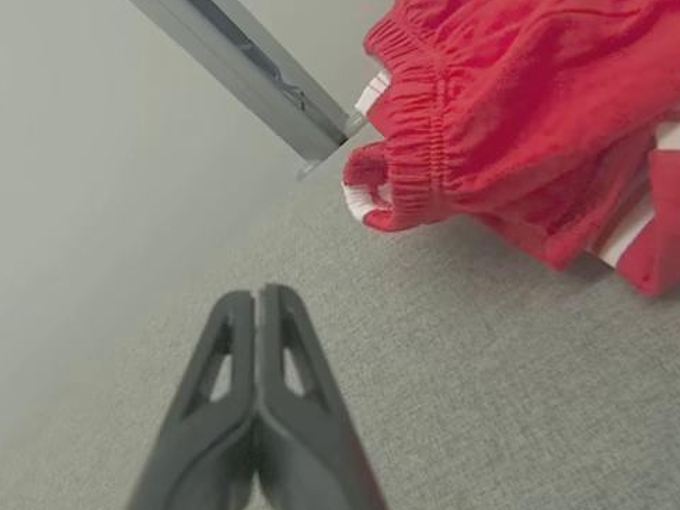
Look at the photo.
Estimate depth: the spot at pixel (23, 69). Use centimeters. ~64.6 centimeters.
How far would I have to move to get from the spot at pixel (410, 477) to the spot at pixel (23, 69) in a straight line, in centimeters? ~59.8 centimeters.
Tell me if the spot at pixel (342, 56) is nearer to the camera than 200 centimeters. Yes.
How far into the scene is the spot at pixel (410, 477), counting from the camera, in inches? ~8.7 inches.
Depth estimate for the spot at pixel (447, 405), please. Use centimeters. ~22.8 centimeters.
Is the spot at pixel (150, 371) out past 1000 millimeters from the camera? No.
